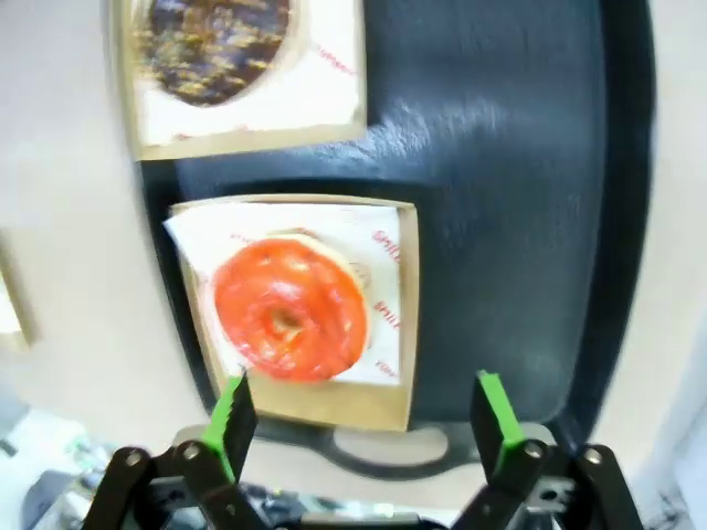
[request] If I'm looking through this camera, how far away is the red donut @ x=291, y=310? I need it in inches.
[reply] 8.5 inches
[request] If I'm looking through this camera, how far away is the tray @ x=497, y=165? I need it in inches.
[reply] 7.7 inches
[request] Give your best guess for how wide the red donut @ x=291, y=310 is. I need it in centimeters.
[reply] 9.2 centimeters
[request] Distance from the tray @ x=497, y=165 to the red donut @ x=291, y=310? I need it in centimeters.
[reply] 13.6 centimeters
